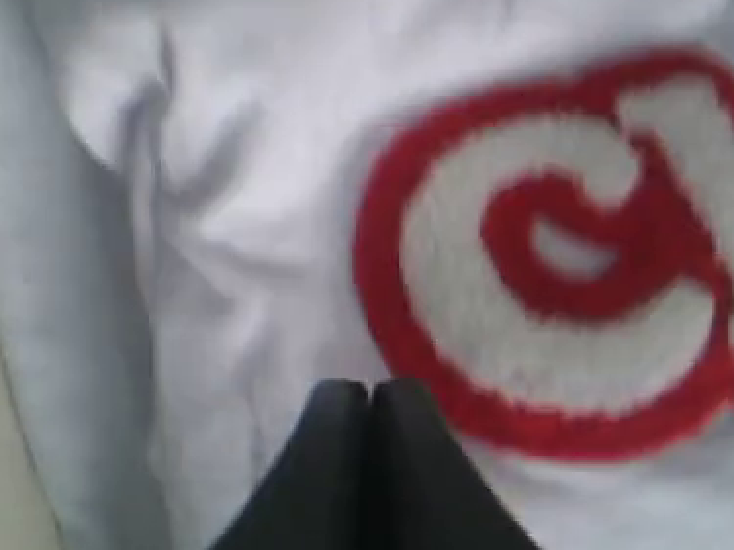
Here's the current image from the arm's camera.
From the viewpoint of this photo, the surface at [83, 320] is 0.208 m away.
The distance between the camera and the surface at [731, 122] comes out to 0.223 m.
Of the surface at [445, 458] and the surface at [306, 222], the one sitting further away is the surface at [306, 222].
The real-world distance between the surface at [306, 222] and the surface at [104, 386] is approximately 0.056 m.
The camera's distance to the surface at [116, 292] is greater than its distance to the surface at [447, 466] by 0.113 m.
Measured point to point, the surface at [116, 292] and the surface at [731, 122] are 0.144 m apart.
The distance of the surface at [445, 458] from the surface at [447, 466] is about 0.002 m.
The surface at [104, 386] lies at roughly 0.210 m from the camera.
